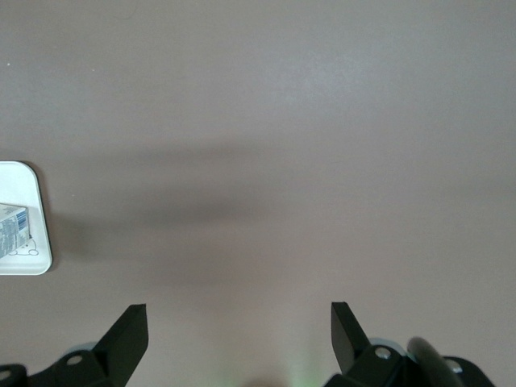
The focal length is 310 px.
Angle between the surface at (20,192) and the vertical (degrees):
90
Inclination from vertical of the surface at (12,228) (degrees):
1
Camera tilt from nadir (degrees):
15
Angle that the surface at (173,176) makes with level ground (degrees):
0
